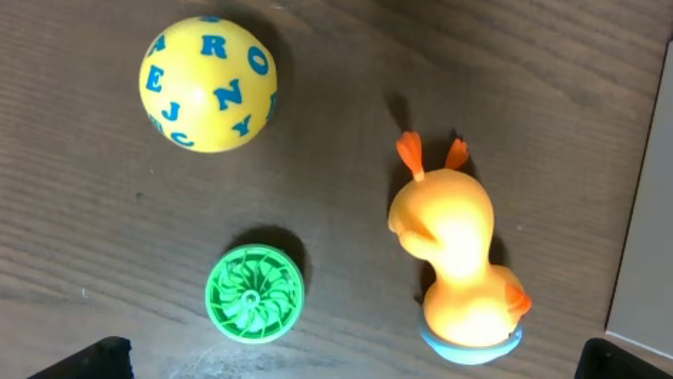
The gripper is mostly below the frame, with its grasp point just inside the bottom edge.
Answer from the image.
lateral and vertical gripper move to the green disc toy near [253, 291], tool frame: left: 4.8 centimetres and down: 7.6 centimetres
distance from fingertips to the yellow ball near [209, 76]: 15.2 centimetres
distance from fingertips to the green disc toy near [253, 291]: 15.3 centimetres
